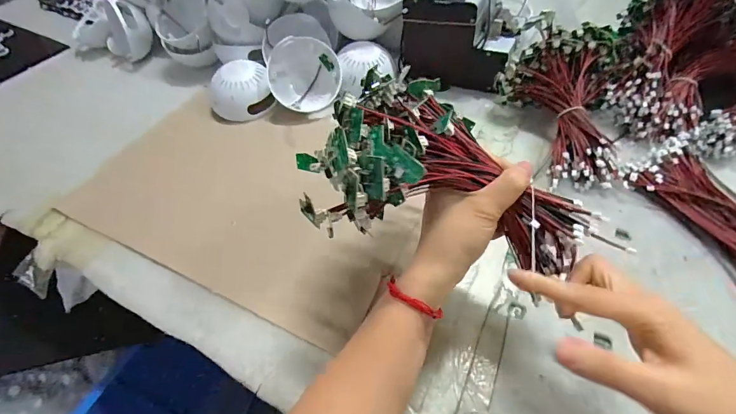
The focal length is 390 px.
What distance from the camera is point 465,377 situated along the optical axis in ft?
1.199

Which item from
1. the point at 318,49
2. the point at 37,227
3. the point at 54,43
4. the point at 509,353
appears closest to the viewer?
the point at 509,353

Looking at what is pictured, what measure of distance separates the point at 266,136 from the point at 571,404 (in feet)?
1.749

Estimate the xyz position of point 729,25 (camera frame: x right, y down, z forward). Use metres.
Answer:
(0.463, -0.233, 0.500)

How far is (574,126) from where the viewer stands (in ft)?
1.639

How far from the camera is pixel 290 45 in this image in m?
0.607

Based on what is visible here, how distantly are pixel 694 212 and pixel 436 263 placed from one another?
0.350 m

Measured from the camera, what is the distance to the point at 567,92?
522mm

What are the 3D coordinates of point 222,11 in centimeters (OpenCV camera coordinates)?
(-22.9, -31.0, 61.6)

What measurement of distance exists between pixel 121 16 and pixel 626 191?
0.844m

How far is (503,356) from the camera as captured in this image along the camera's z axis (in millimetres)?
374

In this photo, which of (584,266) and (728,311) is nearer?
(584,266)

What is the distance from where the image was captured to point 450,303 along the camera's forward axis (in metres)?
0.409

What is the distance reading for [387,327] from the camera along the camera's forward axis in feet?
1.003

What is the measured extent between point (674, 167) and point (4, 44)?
49.71 inches

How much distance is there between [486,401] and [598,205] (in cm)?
28.2

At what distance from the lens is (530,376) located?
0.361 metres

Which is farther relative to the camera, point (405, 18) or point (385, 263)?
point (405, 18)

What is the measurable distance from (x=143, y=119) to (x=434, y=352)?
696 mm

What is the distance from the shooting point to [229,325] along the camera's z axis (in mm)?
406

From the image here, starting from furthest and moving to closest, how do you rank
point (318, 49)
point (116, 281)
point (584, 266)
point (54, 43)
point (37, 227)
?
point (54, 43), point (318, 49), point (37, 227), point (116, 281), point (584, 266)

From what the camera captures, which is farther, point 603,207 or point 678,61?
point 678,61

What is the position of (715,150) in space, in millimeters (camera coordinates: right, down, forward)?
(444, -72, 498)
